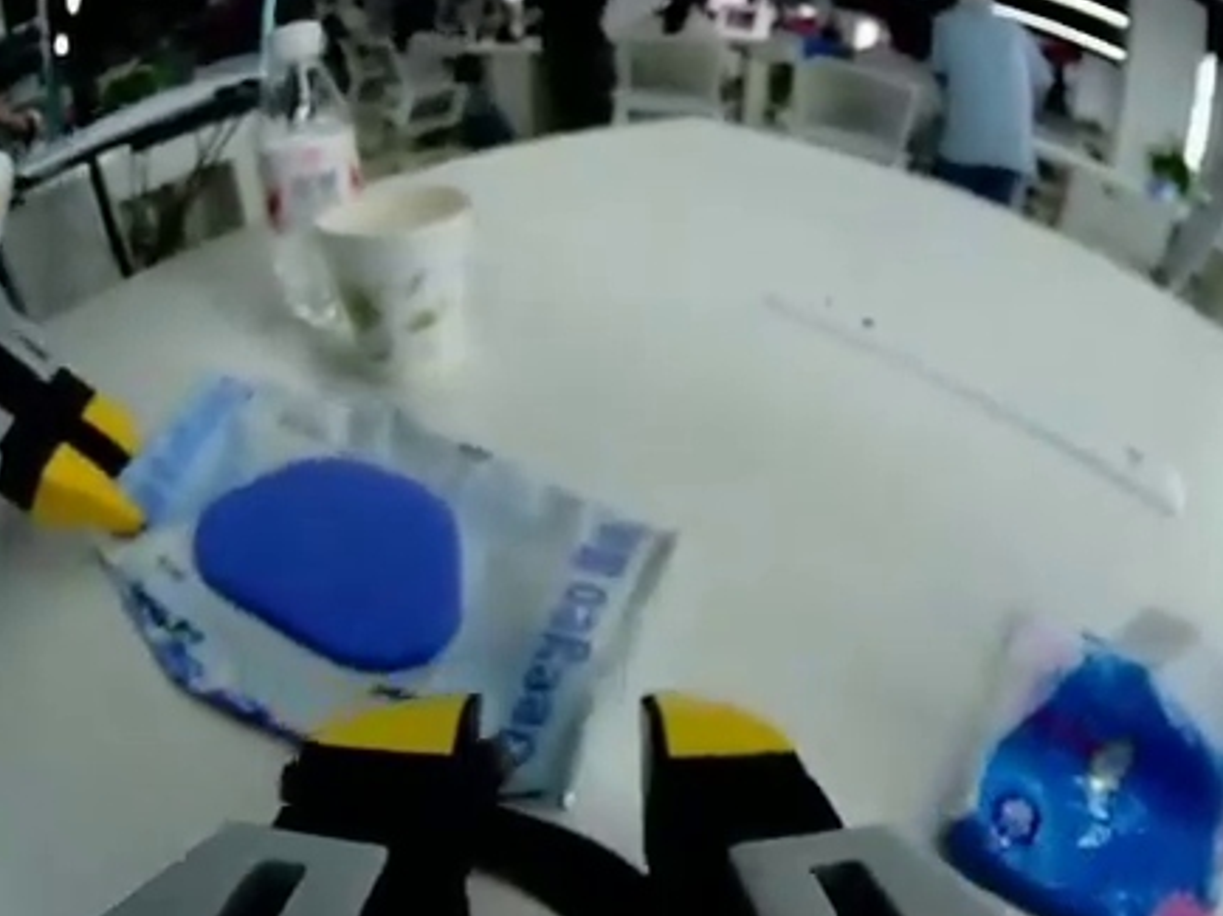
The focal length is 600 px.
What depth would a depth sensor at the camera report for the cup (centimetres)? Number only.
23.0
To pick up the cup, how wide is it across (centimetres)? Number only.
5.8
